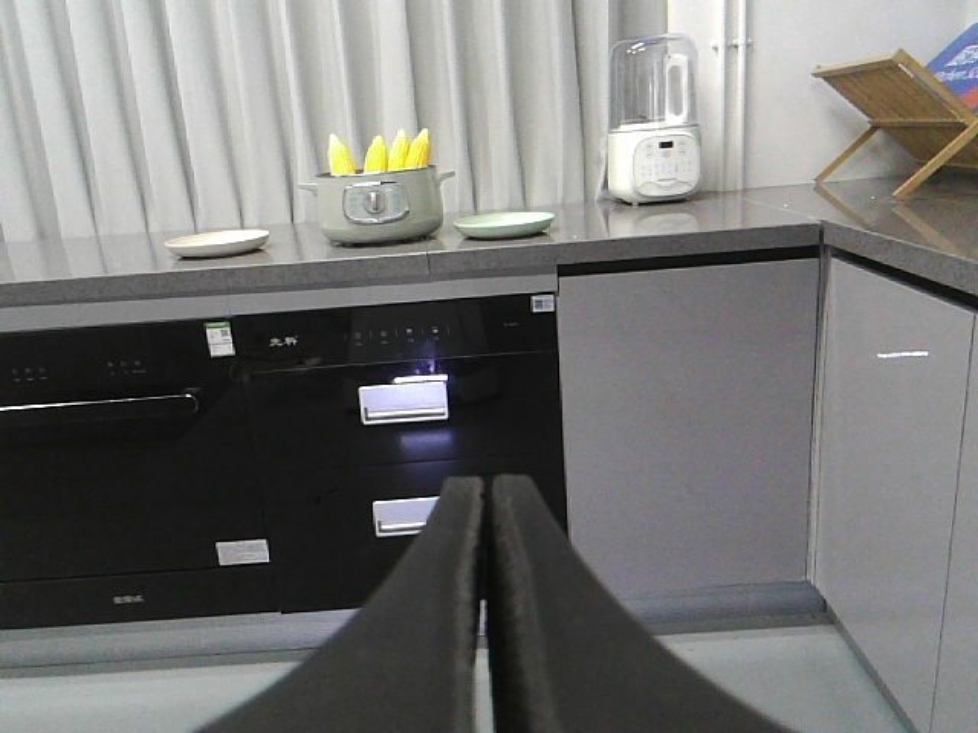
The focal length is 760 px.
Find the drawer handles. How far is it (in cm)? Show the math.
Pixel: (404, 402)
Edges: (360, 402), (448, 397)
Apparent size = √((448 - 360)² + (402 - 397)²) = 88 px
Physical size ≈ 16.4 cm
Depth = focal length · physical size / apparent size = 760 · 16.4 / 88 = 141.6 cm
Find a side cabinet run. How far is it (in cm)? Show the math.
Pixel: (894, 460)
Edges: (894, 280), (894, 703)
Apparent size = 703 - 280 = 423 px
Physical size ≈ 66.8 cm
Depth = focal length · physical size / apparent size = 760 · 66.8 / 423 = 120.0 cm
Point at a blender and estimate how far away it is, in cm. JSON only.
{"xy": [653, 121], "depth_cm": 174.3}
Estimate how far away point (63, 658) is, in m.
1.576
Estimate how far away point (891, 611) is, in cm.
119.4
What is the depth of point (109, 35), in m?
1.840
